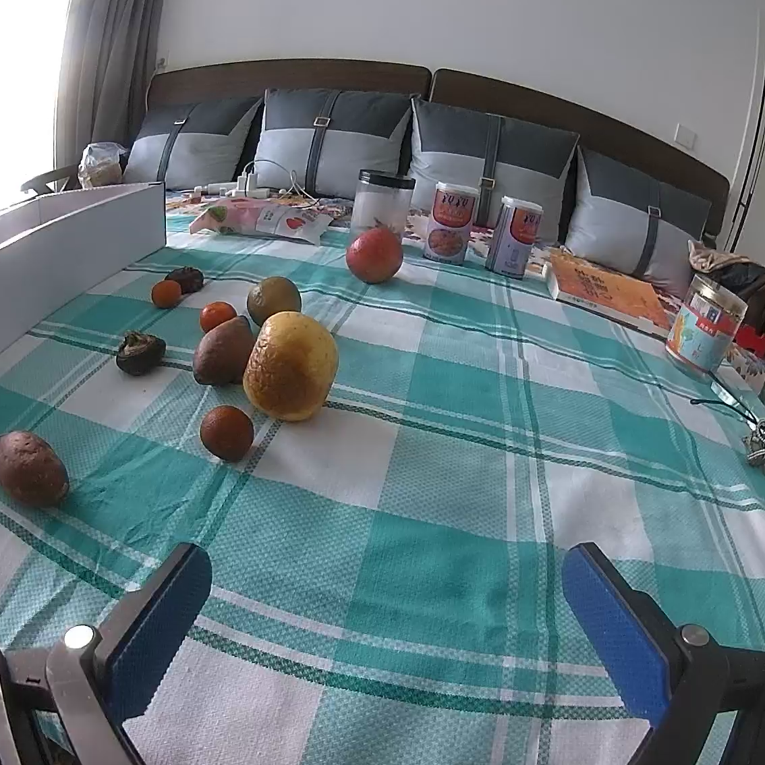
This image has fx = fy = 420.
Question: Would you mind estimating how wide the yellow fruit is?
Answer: Approx. 0.051 metres

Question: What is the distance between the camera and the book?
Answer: Approx. 0.559 metres

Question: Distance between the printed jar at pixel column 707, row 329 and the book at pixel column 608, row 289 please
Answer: Approx. 0.190 metres

